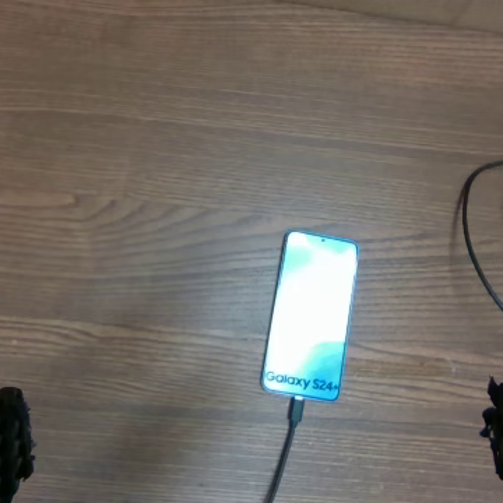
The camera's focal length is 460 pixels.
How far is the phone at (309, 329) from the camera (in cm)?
44.6
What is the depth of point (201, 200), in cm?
46.1
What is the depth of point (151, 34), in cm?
49.0
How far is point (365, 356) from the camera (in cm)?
44.8
